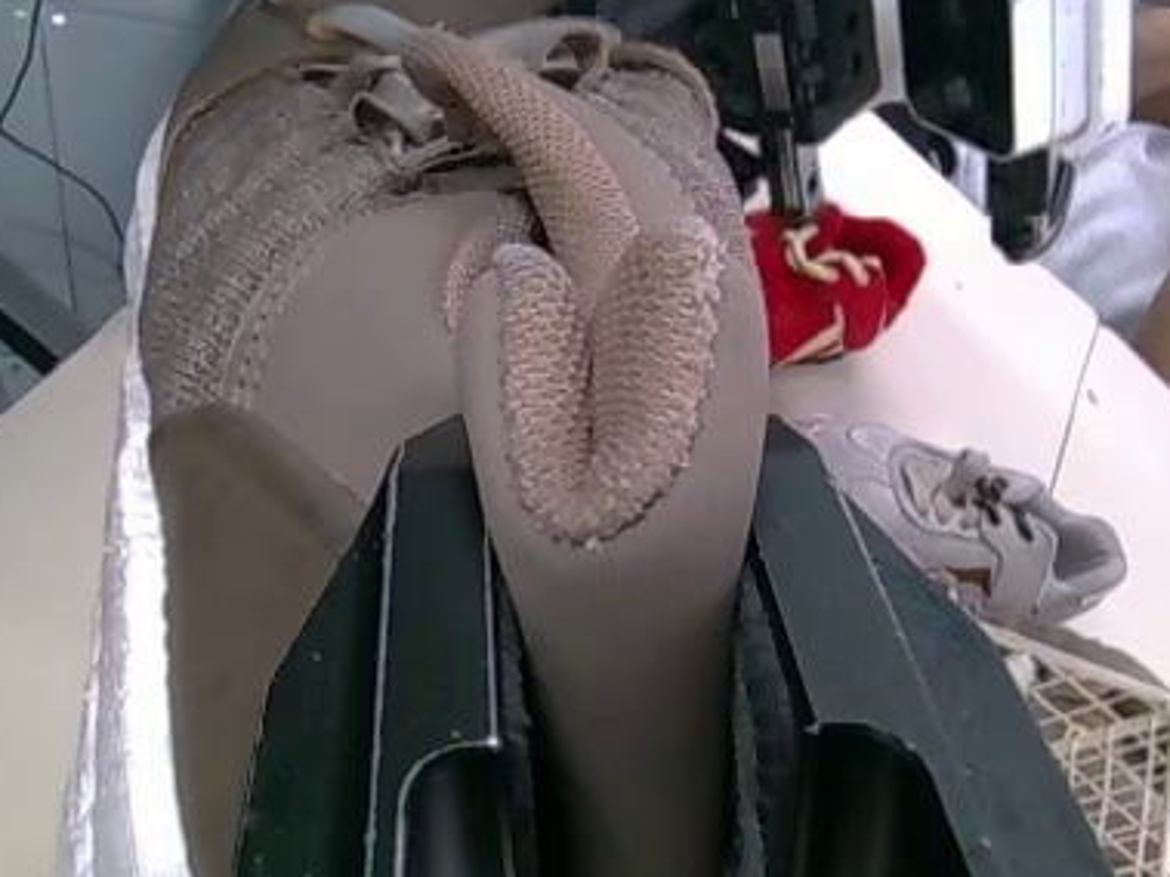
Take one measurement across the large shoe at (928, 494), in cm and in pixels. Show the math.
Actual span ~ 14.3 cm
Opposite edges: (814, 423), (1099, 601)
Span in the image = sqrt((1099 - 814)**2 + (601 - 423)**2) = 336 px
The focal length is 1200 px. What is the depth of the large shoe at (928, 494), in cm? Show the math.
Distance = focal length * actual span / span in the image = 1200 * 14.3 / 336 = 51.1 cm
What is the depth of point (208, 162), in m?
0.157
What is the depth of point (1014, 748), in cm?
6.0
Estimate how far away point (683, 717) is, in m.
0.069
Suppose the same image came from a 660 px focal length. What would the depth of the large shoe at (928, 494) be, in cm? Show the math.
Distance = focal length * actual span / span in the image = 660 * 14.3 / 336 = 28.1 cm
